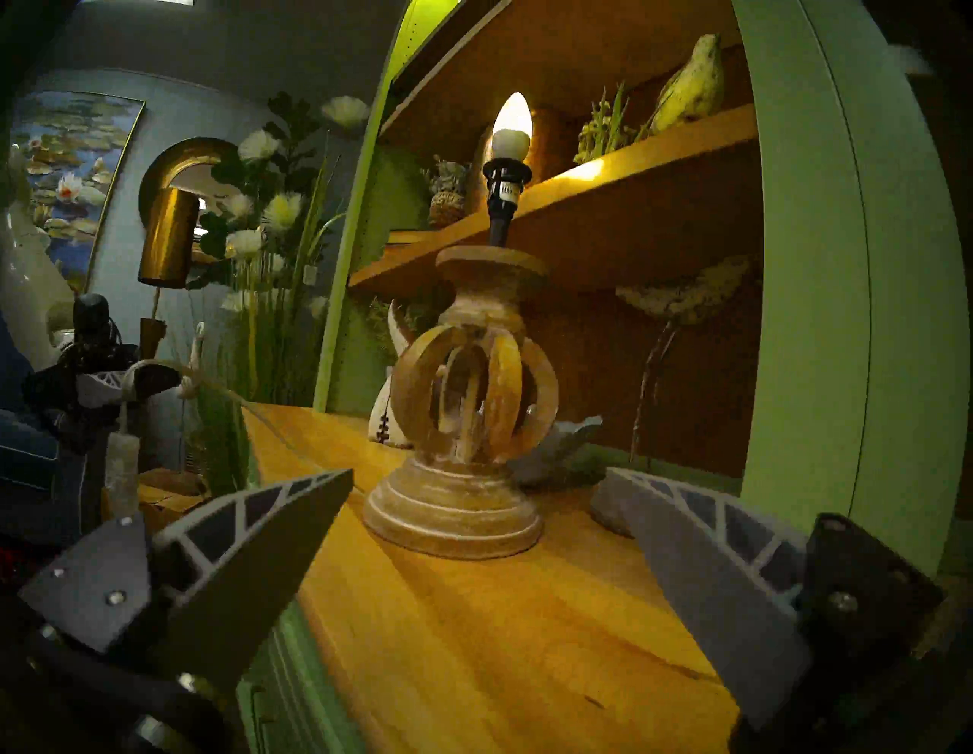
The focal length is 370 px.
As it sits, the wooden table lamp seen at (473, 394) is thirty-four centimetres tall.
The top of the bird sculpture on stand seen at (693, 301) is twenty-five centimetres above the counter.
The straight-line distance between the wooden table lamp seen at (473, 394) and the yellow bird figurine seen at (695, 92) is forty-two centimetres.
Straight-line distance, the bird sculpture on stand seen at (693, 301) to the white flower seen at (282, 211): one hundred three centimetres.
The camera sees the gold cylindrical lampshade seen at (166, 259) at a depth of one hundred forty-one centimetres.
